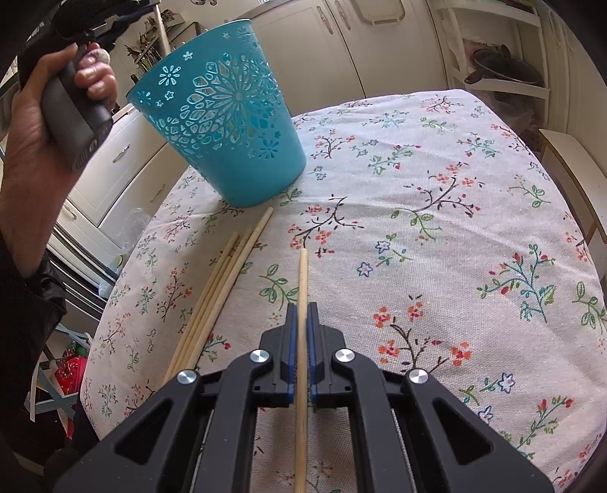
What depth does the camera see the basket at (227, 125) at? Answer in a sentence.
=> I'd say 14.7 centimeters.
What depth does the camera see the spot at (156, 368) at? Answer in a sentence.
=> I'd say 14.6 centimeters.
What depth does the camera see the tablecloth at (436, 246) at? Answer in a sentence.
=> I'd say 11.9 centimeters.
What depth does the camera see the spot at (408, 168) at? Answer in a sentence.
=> I'd say 16.4 centimeters.
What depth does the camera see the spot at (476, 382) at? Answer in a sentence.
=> I'd say 6.9 centimeters.
